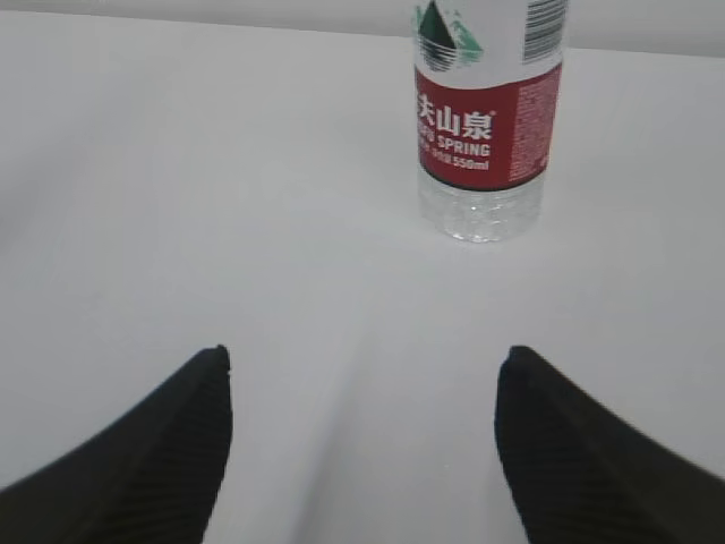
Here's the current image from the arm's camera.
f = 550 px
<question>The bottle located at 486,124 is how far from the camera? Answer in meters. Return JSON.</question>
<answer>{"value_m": 0.231}</answer>
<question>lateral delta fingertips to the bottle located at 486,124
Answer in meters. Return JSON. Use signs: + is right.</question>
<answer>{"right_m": 0.055}</answer>
